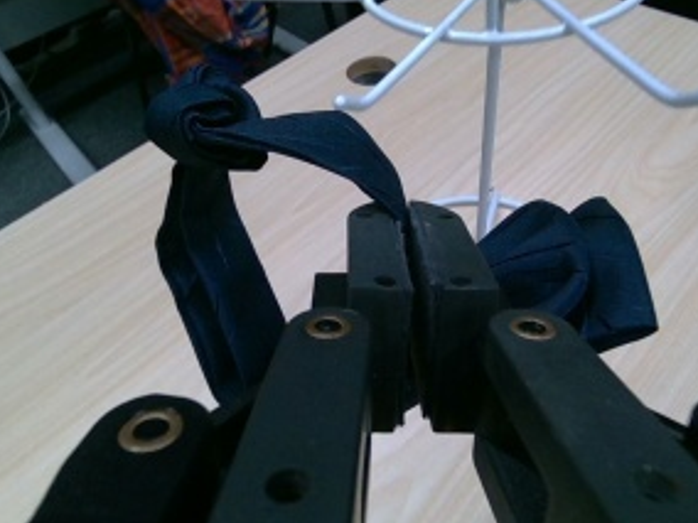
* **distance camera to pixel x=539, y=121 (centimeters):** 44.0
* **pixel x=657, y=364 camera depth (centimeters):** 29.9
* **measured depth of pixel x=104, y=131 (centimeters):** 153.1
* **pixel x=556, y=165 depth (centimeters):** 40.5
* **pixel x=156, y=303 → pixel x=539, y=121 length (centimeters):** 33.5
* **depth at pixel x=156, y=303 (centimeters):** 36.6
* **closer to viewer pixel x=6, y=116 vs pixel x=659, y=190:** pixel x=659, y=190
